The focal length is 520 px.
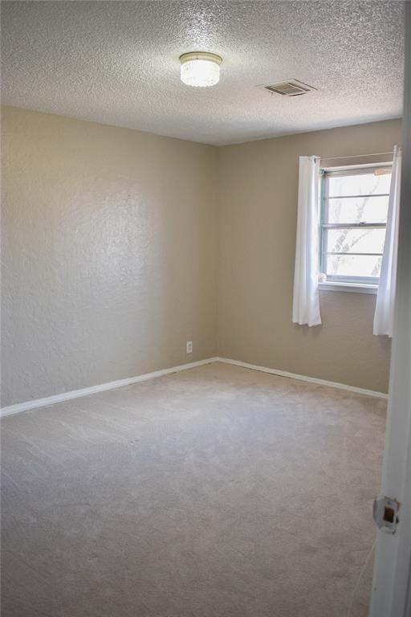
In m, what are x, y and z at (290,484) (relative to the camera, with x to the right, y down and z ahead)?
(0.49, 1.01, 2.97)

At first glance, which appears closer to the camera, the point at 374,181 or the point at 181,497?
the point at 181,497

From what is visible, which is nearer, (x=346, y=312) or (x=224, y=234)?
(x=346, y=312)

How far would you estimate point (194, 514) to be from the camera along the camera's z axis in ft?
8.68

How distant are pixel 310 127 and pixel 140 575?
12.8ft

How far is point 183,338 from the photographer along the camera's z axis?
548 cm

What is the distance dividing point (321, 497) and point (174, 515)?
2.68 ft

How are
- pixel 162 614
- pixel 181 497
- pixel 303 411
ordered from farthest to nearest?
1. pixel 303 411
2. pixel 181 497
3. pixel 162 614

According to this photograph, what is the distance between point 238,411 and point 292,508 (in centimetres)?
150

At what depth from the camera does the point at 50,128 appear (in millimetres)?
4145

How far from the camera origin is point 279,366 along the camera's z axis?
5.31 meters

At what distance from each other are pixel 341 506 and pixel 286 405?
1.63 meters

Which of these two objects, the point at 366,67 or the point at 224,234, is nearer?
the point at 366,67

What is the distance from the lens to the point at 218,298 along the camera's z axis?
19.1 ft

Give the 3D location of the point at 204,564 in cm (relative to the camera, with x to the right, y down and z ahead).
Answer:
(-1, 112, 225)

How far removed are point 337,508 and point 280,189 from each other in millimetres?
3289

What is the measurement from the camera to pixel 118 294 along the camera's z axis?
481 cm

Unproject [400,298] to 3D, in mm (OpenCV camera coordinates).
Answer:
(325, -17, 860)

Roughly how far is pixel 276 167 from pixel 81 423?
307cm

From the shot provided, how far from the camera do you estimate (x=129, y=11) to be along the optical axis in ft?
7.37

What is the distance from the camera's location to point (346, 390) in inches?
188

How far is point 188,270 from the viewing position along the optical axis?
5465 mm

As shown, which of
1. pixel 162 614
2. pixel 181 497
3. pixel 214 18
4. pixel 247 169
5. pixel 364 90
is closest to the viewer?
pixel 162 614
